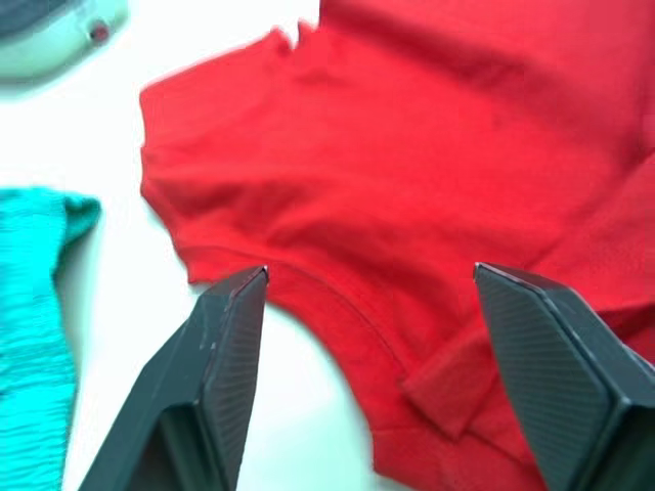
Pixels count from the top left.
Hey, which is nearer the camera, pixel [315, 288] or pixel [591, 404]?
pixel [591, 404]

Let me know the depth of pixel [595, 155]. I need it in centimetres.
16.5 centimeters

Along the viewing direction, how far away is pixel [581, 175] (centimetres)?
16.1 centimeters

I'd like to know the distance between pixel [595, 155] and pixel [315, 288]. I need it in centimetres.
12.8 centimeters

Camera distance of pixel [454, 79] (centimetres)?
20.9 centimeters

